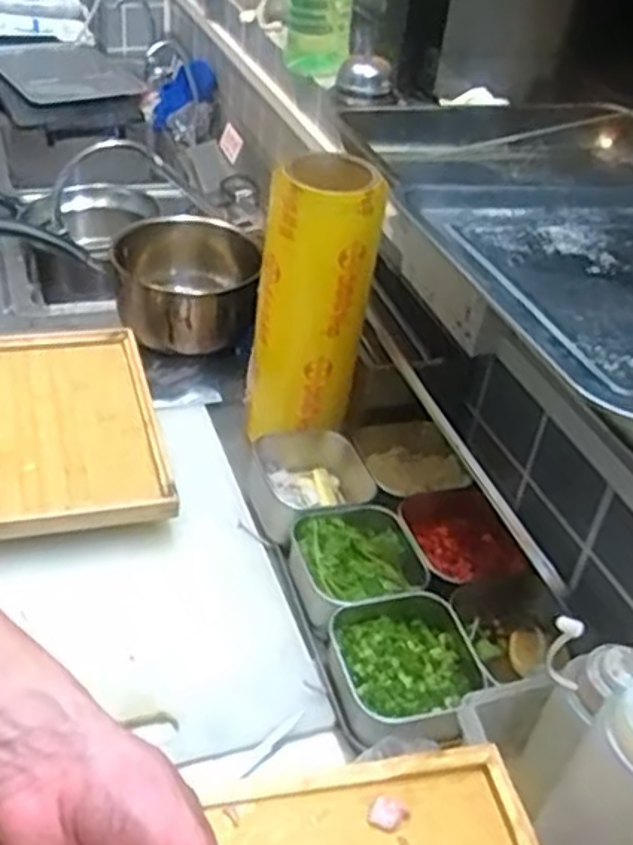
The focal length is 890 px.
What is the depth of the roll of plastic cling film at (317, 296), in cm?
88.2
